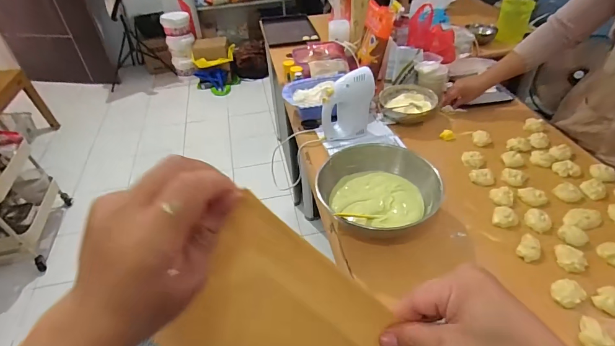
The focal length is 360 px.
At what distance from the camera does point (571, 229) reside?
744mm

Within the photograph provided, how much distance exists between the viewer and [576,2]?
0.927 metres

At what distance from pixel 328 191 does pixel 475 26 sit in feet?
3.833

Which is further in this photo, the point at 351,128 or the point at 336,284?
the point at 351,128

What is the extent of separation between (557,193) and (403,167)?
0.361m

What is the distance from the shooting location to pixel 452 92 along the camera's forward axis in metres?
1.096

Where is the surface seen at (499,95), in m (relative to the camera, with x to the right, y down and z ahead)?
(0.623, -0.251, 1.166)

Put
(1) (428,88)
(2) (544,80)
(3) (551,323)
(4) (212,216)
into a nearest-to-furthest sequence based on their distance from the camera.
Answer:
(4) (212,216), (3) (551,323), (1) (428,88), (2) (544,80)

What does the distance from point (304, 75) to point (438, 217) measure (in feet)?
2.354

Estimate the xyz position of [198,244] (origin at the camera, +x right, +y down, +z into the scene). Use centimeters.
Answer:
(-6.0, 3.9, 19.6)

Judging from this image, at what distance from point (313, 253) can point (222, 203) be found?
7.0 cm

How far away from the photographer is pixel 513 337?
200mm

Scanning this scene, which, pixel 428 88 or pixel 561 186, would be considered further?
pixel 428 88

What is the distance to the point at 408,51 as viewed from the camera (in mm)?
1142

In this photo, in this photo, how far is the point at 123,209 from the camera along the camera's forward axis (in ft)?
0.564

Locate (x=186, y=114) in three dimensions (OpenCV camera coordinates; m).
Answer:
(-0.895, -0.433, 2.652)

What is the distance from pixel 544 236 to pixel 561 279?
10.3 cm

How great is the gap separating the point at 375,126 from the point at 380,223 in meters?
0.432

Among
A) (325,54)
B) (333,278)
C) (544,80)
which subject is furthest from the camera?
(544,80)

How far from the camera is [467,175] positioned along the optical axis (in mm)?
905

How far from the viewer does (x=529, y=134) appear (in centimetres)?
100.2

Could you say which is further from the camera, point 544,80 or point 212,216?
point 544,80

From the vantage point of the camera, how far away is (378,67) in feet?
3.985
